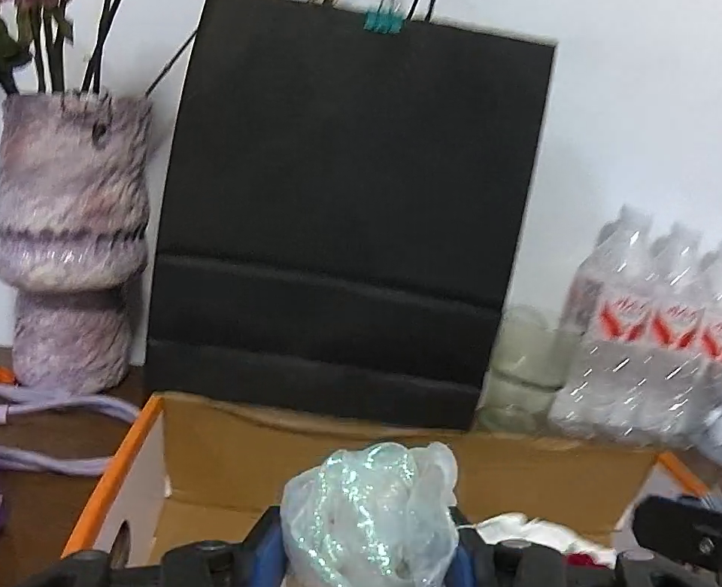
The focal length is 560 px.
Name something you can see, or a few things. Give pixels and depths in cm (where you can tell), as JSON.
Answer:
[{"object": "black paper bag", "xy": [340, 217], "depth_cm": 39.4}, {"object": "crumpled iridescent plastic bag", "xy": [374, 540], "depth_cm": 11.9}, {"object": "open cardboard box", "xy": [370, 439]}]

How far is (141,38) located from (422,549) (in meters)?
0.497

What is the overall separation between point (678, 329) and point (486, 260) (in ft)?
0.779

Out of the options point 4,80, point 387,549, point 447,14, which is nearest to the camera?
point 387,549

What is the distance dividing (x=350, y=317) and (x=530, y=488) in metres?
0.174

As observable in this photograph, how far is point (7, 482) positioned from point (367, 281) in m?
0.285

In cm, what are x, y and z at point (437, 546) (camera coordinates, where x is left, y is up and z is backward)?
(-1.7, -5.6, -11.6)

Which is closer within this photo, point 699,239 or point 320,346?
point 320,346

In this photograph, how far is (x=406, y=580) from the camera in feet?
0.373

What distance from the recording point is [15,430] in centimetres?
35.3

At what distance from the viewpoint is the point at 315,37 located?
1.225 feet

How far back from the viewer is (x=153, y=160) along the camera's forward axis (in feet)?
1.511

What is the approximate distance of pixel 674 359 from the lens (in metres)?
0.494

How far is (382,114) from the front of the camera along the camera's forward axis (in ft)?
1.257

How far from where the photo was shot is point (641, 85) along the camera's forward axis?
1.581 feet

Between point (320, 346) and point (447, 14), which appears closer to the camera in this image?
point (320, 346)

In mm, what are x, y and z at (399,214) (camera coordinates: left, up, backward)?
(-27, 56, -394)

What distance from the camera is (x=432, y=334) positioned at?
0.410 m
